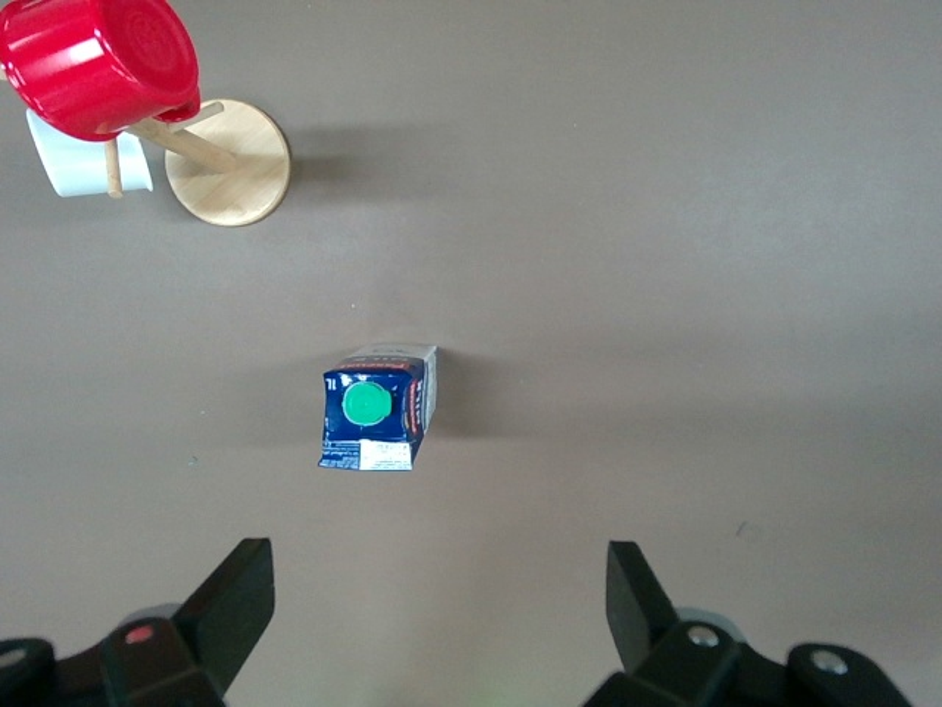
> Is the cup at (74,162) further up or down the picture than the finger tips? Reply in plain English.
In the picture, the cup at (74,162) appears further up.
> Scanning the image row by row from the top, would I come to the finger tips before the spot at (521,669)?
Yes.
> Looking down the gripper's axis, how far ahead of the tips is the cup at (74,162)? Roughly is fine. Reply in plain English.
I'd say 277mm.
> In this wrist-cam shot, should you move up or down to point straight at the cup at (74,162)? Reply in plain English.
I'd say up.
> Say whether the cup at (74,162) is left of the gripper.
Yes.
